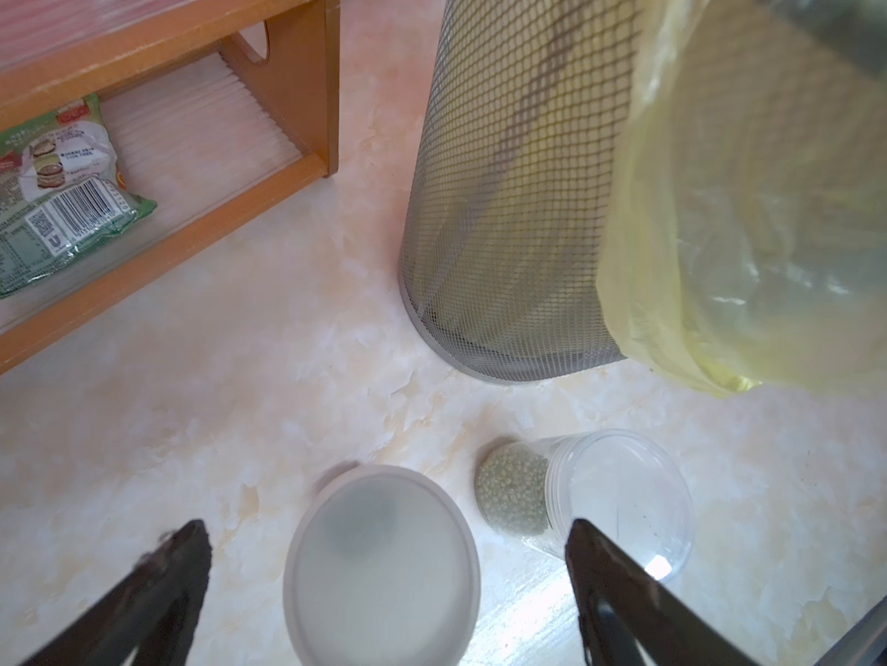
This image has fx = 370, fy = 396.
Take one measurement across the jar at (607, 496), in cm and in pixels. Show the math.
Physical span: about 13.0 cm
Opposite edges: (477, 469), (693, 515)
Span in pixels = sqrt((693 - 477)^2 + (515 - 469)^2) = 221 px
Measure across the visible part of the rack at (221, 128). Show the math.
Physical span: about 14.2 cm
Opposite edges: (3, 68), (137, 288)
Span in pixels = sqrt((137 - 3)^2 + (288 - 68)^2) = 258 px
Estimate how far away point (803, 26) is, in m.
0.058
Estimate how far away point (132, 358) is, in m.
0.278
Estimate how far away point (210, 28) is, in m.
0.181
